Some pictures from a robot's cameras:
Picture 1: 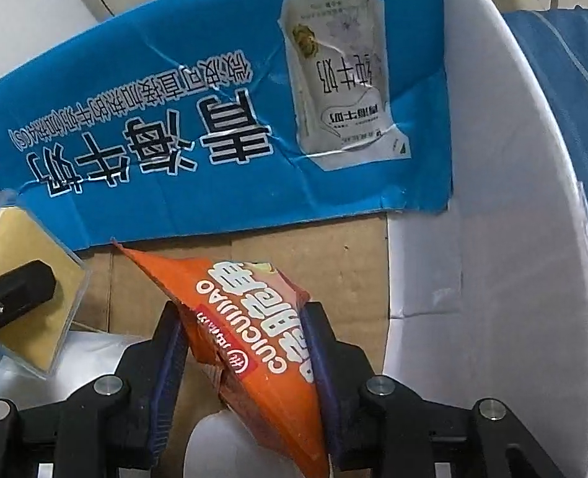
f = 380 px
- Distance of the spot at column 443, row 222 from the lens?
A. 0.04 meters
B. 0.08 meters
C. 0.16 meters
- C.
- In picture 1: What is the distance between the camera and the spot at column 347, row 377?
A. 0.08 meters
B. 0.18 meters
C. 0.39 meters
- A.
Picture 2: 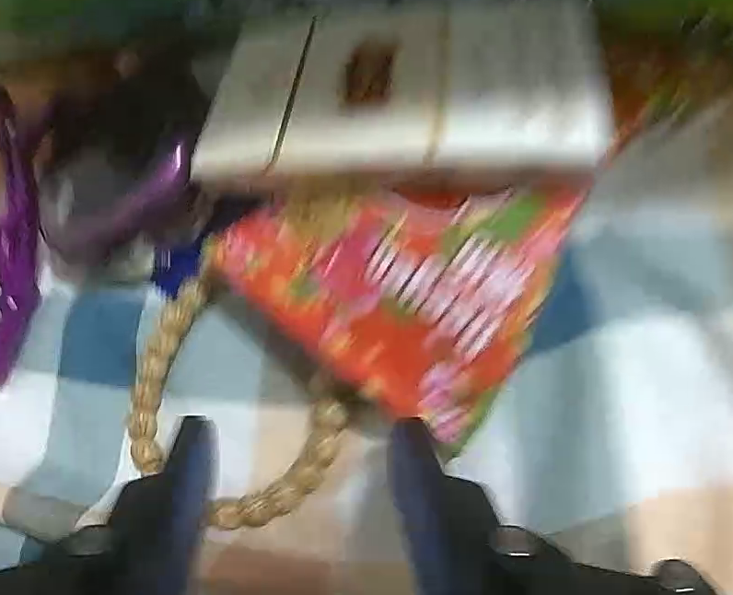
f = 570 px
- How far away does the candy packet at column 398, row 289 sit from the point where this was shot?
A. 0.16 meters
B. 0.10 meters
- A.
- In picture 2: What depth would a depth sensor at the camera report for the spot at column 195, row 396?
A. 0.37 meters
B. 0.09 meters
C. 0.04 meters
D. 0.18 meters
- D.
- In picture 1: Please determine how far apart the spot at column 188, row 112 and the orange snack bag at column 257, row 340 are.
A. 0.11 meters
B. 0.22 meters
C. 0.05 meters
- A.
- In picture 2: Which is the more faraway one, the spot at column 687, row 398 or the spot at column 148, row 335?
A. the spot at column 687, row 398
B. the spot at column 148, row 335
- B.
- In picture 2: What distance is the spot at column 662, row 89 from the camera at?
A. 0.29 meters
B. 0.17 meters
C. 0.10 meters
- B.
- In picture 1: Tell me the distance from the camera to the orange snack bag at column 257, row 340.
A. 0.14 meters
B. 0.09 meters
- B.
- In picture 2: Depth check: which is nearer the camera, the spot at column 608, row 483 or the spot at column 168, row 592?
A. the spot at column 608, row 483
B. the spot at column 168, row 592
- B.
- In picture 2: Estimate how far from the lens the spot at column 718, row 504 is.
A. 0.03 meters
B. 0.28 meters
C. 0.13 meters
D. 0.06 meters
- C.
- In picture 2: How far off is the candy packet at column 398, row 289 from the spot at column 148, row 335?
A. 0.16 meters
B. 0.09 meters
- B.
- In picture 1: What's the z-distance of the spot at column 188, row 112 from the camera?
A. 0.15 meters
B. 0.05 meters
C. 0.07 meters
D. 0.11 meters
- A.
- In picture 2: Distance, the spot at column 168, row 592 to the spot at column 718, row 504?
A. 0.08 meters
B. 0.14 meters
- B.
